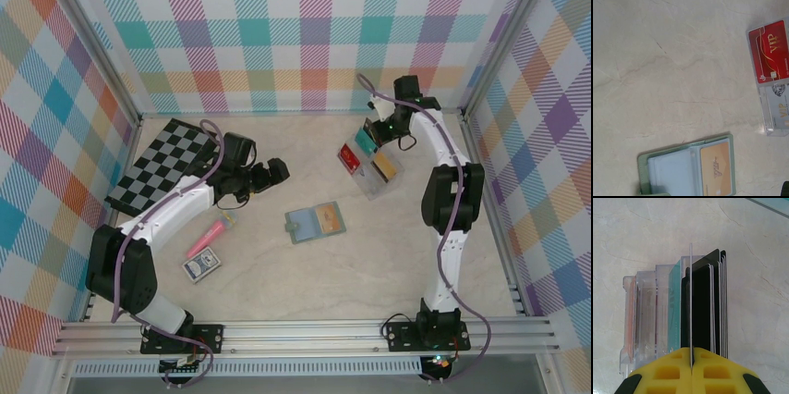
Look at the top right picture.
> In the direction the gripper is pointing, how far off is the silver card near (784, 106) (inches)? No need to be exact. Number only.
10
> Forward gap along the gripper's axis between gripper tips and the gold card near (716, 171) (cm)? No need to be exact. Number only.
16
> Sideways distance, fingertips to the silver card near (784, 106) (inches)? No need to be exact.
right by 7
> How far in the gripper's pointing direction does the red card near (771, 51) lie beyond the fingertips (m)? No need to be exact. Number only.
0.27
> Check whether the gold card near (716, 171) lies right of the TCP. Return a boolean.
True
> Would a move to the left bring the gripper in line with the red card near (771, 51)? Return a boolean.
False
